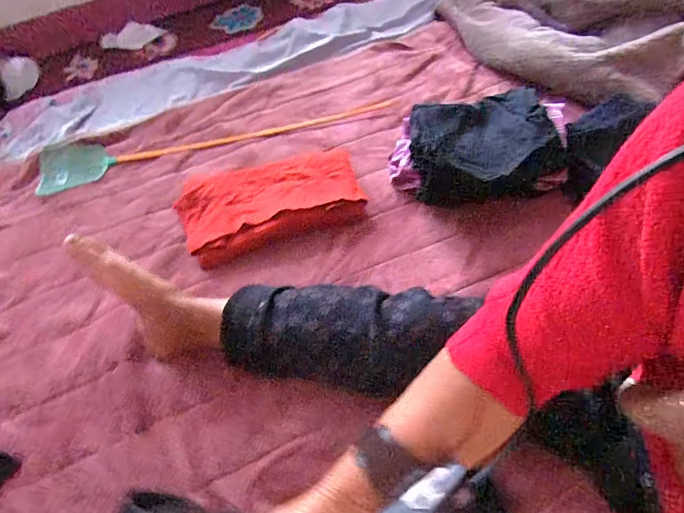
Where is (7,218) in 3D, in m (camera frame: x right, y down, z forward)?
(-0.643, -0.073, 0.857)

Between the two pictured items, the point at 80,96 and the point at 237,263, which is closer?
the point at 237,263

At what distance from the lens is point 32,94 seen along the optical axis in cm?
118.3

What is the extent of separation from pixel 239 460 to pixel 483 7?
3.678ft

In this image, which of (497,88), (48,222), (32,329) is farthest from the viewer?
(497,88)

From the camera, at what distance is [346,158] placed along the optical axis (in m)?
0.859

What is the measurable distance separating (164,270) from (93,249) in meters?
0.163

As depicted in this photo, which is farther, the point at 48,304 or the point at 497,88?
the point at 497,88

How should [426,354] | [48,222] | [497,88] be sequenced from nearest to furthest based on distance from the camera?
1. [426,354]
2. [48,222]
3. [497,88]

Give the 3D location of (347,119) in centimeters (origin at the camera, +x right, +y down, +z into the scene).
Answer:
(1.3, -29.6, 96.3)

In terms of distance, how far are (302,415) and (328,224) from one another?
0.322 m

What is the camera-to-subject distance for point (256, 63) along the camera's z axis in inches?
42.78

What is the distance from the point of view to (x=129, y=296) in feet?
1.976

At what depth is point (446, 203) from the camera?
2.596 feet

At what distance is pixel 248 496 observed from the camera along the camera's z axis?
0.533 metres

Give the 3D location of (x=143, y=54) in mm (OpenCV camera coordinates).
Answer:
(-551, -562, 1241)

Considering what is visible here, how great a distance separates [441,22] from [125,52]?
86.4 centimetres

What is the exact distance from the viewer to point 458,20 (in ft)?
3.642

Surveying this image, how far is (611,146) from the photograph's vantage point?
0.750 metres

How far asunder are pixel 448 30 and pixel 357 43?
0.227m

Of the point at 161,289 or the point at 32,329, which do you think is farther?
the point at 32,329

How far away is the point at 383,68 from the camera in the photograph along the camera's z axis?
1.064 m

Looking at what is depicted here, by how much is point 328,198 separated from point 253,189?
0.148 meters
